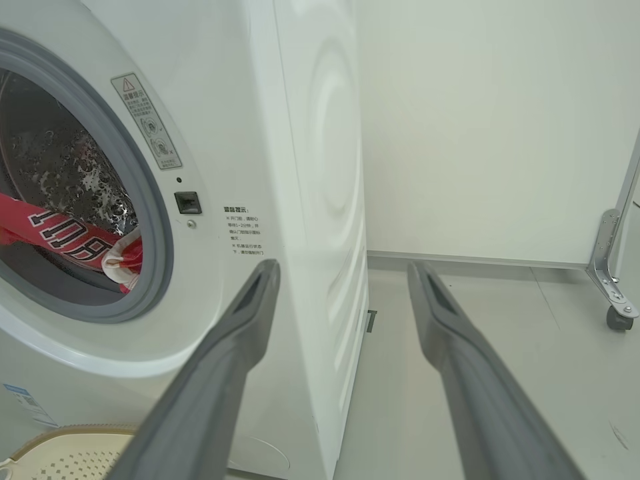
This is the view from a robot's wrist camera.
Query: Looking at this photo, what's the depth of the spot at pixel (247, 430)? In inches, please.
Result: 15.9 in
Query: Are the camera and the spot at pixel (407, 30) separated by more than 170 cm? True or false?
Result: False
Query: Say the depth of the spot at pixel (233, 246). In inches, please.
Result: 10.9 in
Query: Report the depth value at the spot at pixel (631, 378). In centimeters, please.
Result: 56.3 cm
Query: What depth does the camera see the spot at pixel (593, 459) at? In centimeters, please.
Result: 44.6 cm
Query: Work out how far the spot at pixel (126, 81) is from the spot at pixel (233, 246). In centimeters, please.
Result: 14.7 cm
